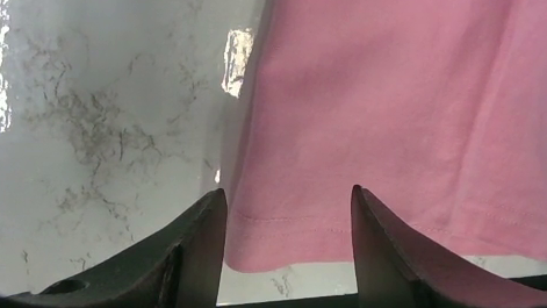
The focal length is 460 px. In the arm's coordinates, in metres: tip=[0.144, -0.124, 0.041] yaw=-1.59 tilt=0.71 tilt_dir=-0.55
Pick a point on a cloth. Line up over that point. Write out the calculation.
Cloth: at (455, 61)
Where the gripper would land: (252, 171)
Offset right in the picture ≈ 0.097 m
Offset up in the picture ≈ 0.039 m
Picture right, in the arm's axes = (cos(yaw), sin(yaw)) = (cos(-1.59), sin(-1.59)) = (-0.019, -1.000)
Picture up, in the arm's axes = (-sin(yaw), cos(yaw)) = (1.000, -0.019)
Move = offset right · picture right + offset up · picture up = 0.097 · (-0.019, -1.000) + 0.039 · (1.000, -0.019) = (0.037, -0.098) m
New position = tip + move = (0.144, -0.124) + (0.037, -0.098) = (0.181, -0.222) m
Length of the move = √(0.037² + (-0.098)²) = 0.105 m
Already lined up (within 0.02 m)? 0.105 ≥ 0.02, so no
